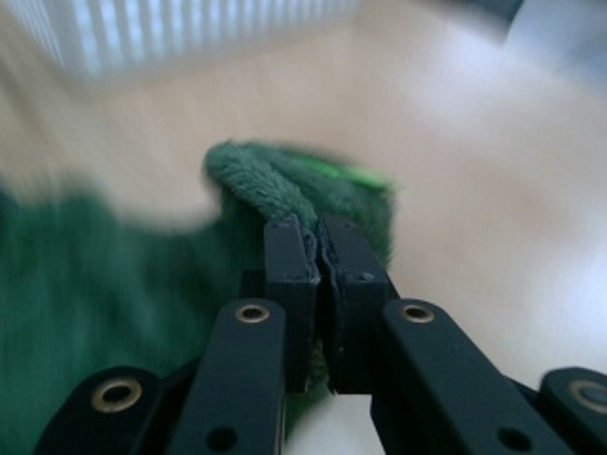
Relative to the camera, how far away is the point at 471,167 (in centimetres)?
21.1

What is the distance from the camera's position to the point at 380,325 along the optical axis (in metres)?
0.072

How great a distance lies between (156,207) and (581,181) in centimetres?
20.6

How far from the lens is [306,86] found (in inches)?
9.41

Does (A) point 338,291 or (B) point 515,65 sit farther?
(B) point 515,65

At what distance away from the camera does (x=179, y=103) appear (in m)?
0.222

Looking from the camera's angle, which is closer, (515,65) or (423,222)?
(423,222)

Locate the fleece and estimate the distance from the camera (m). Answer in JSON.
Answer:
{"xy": [293, 190], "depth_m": 0.119}

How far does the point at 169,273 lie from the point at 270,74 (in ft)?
0.489

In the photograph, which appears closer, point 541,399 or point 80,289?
point 541,399

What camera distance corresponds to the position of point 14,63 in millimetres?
236

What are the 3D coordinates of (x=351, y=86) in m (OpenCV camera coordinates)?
(0.028, -0.082, 0.242)

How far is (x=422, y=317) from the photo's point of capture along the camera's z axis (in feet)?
0.240

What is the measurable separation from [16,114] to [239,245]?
0.167m

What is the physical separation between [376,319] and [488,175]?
161 millimetres

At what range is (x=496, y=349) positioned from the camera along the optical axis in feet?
0.512

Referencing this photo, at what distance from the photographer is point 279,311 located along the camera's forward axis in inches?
2.84

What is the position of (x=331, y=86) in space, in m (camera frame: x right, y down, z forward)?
(0.015, -0.082, 0.241)
